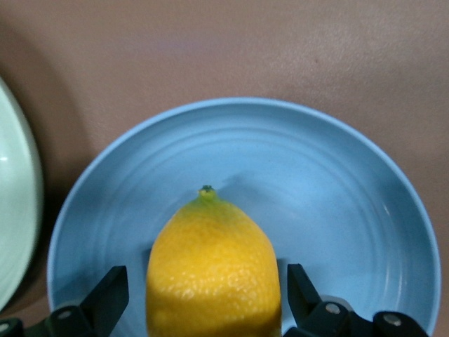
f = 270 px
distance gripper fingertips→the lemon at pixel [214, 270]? I estimate 6.8 centimeters.
